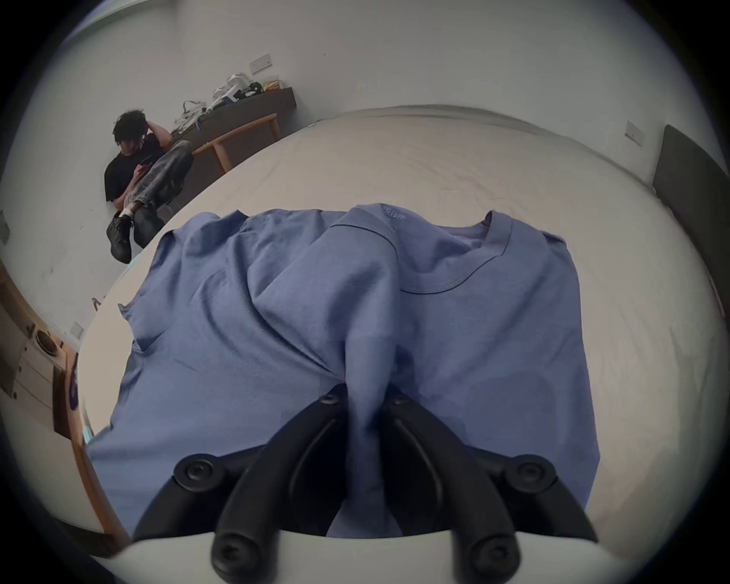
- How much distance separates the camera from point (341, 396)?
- About 9.0 centimetres.
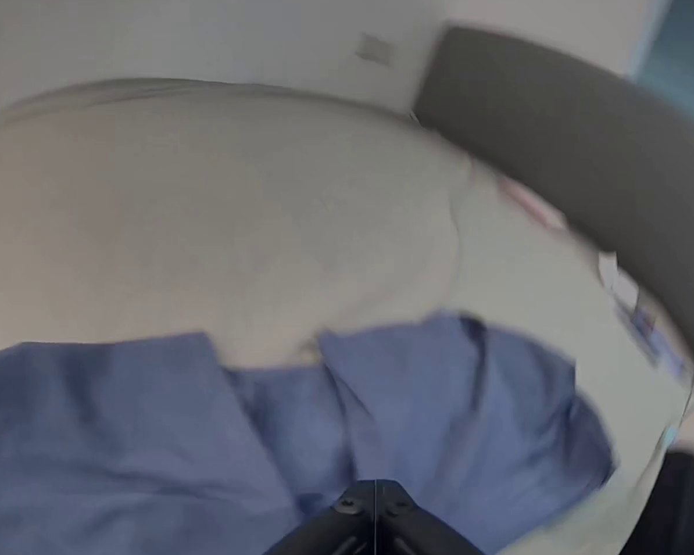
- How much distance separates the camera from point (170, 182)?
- About 37.7 centimetres.
